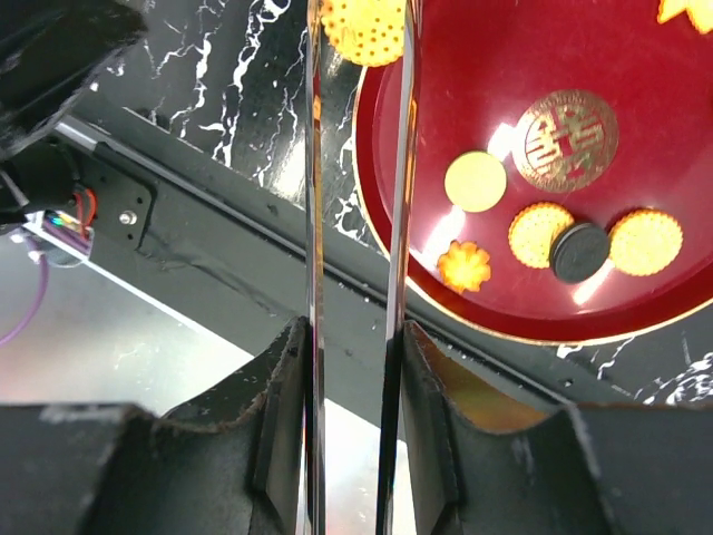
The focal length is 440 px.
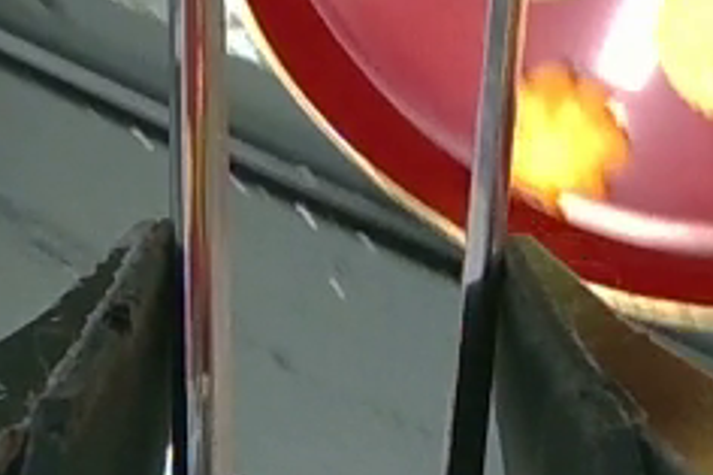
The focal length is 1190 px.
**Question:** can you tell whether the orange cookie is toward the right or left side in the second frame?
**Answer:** right

